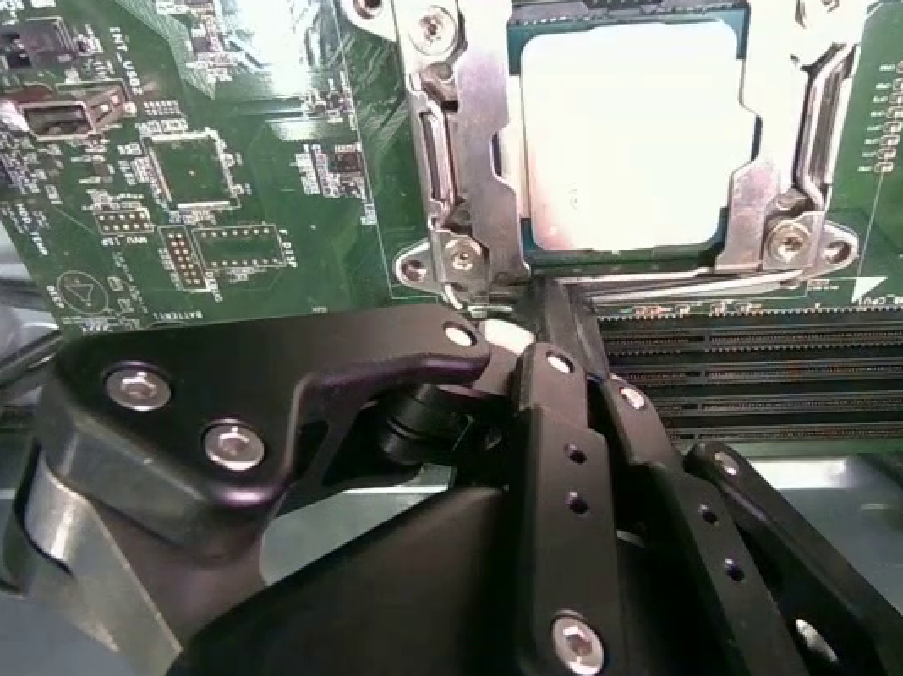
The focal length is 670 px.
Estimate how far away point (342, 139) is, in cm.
14.0
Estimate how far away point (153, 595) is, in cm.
6.3
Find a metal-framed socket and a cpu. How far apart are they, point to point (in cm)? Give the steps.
Metal-framed socket: at (448, 208), depth ≈ 14.2 cm
Cpu: at (629, 130), depth ≈ 12.8 cm
Gap across the image ≈ 3.8 cm
Depth gap = 14.2 − 12.8 = 1.4 cm
Total distance = √(gap across the image² + depth gap²) = √(3.8² + 1.4²) = 4.0 cm
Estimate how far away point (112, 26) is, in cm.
13.0
